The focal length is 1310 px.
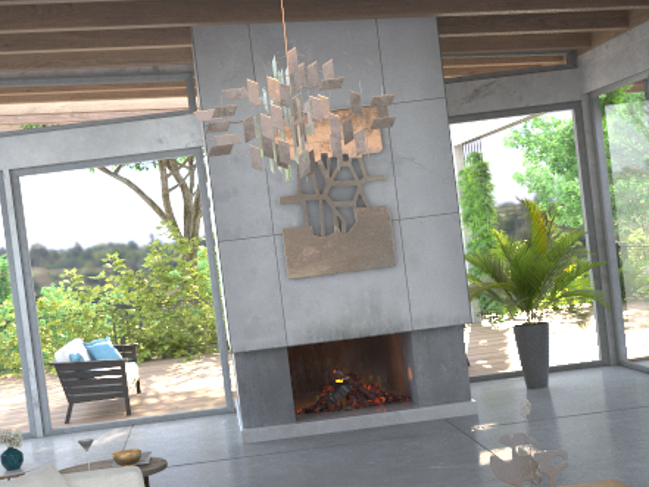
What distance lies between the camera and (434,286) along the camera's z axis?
36.3 ft

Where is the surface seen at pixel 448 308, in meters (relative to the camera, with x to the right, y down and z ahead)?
(1.04, 0.55, 11.07)

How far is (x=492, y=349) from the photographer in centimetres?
1329

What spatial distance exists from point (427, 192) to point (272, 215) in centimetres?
131

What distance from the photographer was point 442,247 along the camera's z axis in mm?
11065

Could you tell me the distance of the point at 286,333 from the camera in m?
10.9

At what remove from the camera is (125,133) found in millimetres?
12890

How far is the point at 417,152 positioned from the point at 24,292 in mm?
4321

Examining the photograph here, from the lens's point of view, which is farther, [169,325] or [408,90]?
[169,325]

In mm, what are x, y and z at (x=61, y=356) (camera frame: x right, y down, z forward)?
(-2635, 1133, 12888)

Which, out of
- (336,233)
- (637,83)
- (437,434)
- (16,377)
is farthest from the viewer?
(16,377)

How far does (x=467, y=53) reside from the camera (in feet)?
43.4

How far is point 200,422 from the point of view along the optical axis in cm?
1249

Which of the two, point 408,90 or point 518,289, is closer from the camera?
point 408,90

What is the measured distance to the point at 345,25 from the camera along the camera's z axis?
11.0m

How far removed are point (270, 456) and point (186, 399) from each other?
121 inches

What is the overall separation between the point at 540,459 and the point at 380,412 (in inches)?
212

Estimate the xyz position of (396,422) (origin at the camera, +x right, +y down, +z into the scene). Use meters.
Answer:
(0.61, 1.52, 11.03)

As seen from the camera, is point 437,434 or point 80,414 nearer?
point 437,434

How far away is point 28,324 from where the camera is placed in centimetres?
1280

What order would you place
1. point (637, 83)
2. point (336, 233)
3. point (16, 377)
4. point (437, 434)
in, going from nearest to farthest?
point (437, 434), point (336, 233), point (637, 83), point (16, 377)

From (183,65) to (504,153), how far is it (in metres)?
3.33

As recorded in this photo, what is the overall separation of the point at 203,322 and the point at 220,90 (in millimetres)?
2984
